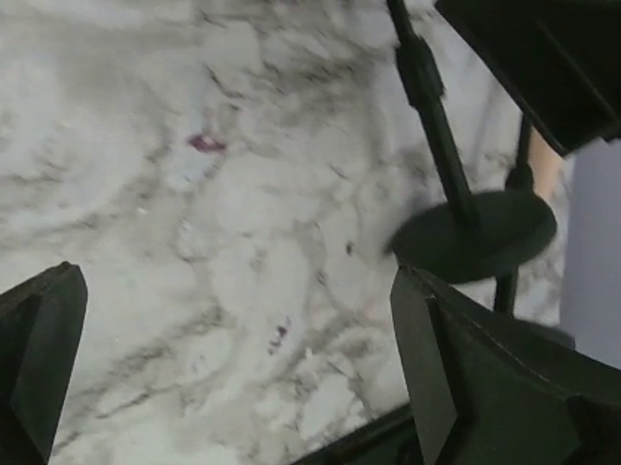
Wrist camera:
[request] Let me know whether the spot at pixel x=450, y=436 is farther from the camera than 7 cm. Write 1 for yes and 0 for no.
[reply] 1
[request] Depth of the spot at pixel x=575, y=410 from the viewer? [cm]
[reply] 6.8 cm
[request] Is the spot at pixel x=597, y=17 less than 11 cm away from where the picture was taken? Write 1 for yes and 0 for no.
[reply] 0
[request] Which one is closer to the lens, the spot at pixel x=575, y=158 or the spot at pixel x=70, y=281, in this image?
[reply] The spot at pixel x=70, y=281
